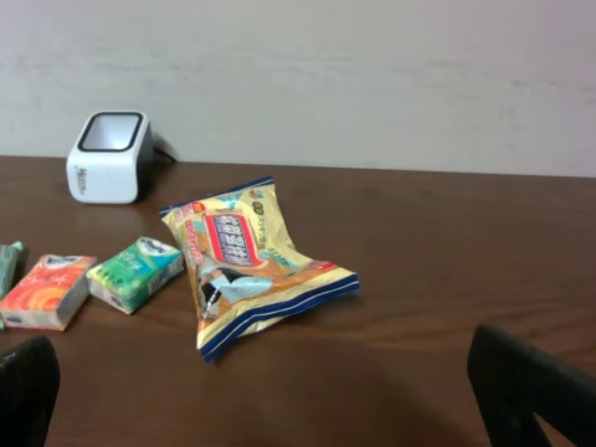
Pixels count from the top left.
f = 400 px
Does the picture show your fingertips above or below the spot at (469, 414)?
Above.

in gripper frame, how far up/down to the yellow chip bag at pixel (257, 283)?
Down 92 mm.

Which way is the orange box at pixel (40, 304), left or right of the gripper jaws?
Left.

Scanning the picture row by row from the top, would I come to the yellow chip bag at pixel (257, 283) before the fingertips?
Yes.

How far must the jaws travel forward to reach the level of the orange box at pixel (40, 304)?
186 mm.

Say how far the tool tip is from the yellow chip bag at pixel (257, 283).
200 mm.

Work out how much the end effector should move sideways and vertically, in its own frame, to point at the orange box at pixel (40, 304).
Left 170 mm, down 119 mm.

